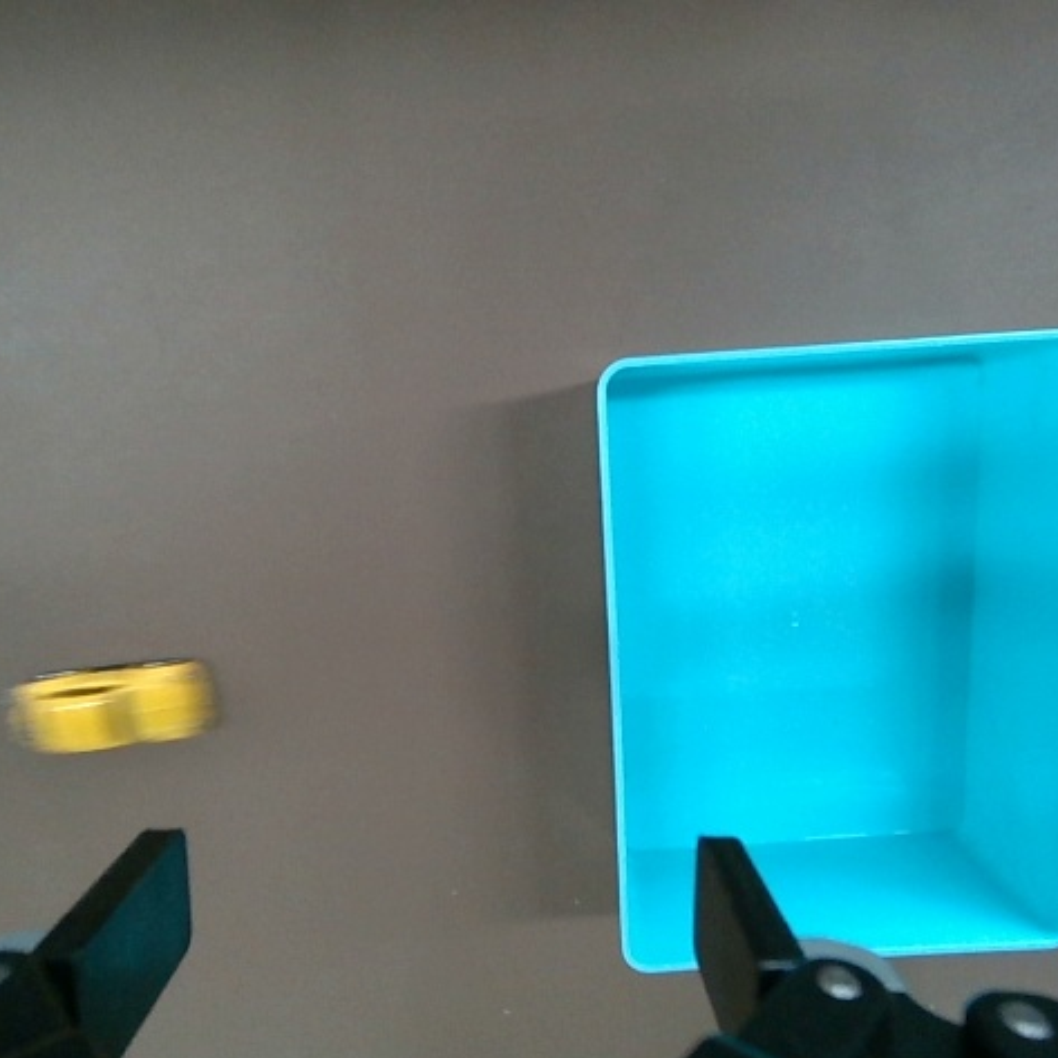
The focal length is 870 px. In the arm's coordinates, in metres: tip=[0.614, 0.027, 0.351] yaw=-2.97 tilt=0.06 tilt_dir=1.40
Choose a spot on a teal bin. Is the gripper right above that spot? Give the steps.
Teal bin: at (855, 531)
Where the gripper would land: (494, 538)
Error right in the image ≈ 0.212 m
Error up in the image ≈ 0.002 m
Image right, in the arm's axes = (cos(yaw), sin(yaw)) = (cos(-2.97), sin(-2.97)) = (-0.985, -0.171)
Image up, in the arm's axes = (-sin(yaw), cos(yaw)) = (0.171, -0.985)
Move = error right × image right + error up × image up = 0.212 × (-0.985, -0.171) + 0.002 × (0.171, -0.985) = (-0.208, -0.038) m
New position = tip + move = (0.614, 0.027) + (-0.208, -0.038) = (0.406, -0.011) m
Distance to move = √((-0.208)² + (-0.038)²) = 0.211 m
Lined up (within 0.02 m)? 0.211 ≥ 0.02, so no
